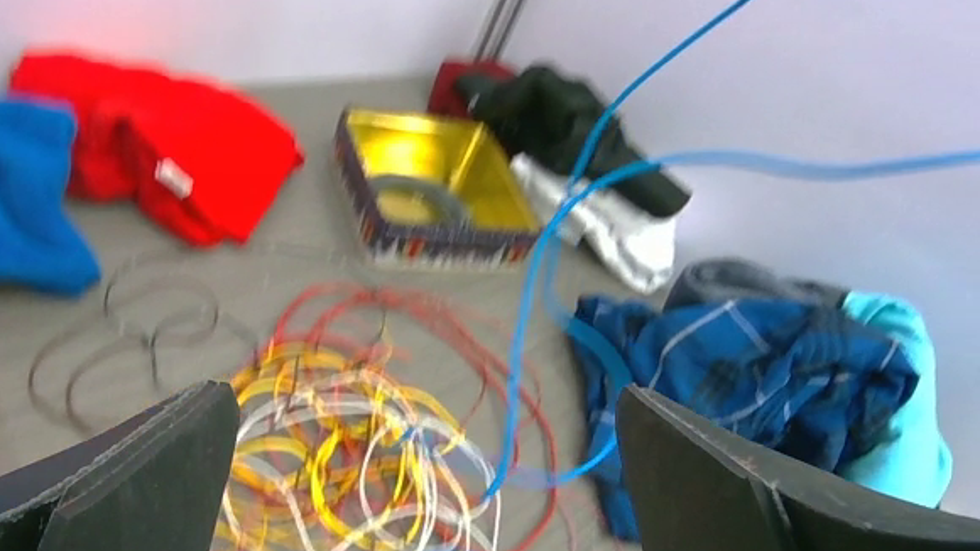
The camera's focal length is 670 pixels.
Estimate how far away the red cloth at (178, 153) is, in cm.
52.4
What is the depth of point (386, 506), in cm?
43.5
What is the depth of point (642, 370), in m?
0.54
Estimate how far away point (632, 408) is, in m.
0.14
